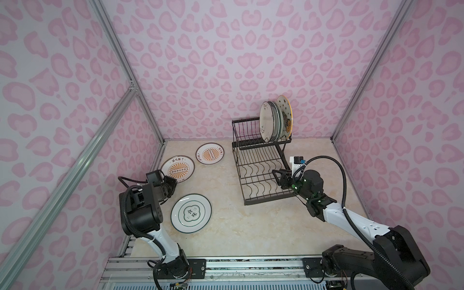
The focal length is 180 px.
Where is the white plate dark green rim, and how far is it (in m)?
(276, 111), 0.809 m
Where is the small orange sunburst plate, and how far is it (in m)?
(208, 153), 1.152 m
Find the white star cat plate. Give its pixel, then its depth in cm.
(284, 102), 87.7 cm
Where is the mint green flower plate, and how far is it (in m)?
(281, 133), 0.836 m
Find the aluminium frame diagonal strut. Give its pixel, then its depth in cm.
(56, 199), 53.0 cm
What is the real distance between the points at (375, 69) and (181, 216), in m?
1.181
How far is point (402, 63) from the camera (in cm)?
75.0
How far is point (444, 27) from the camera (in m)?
0.606
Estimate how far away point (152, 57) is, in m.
0.865
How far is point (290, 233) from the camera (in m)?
0.847
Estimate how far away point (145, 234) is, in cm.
52.0
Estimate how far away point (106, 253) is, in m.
0.765
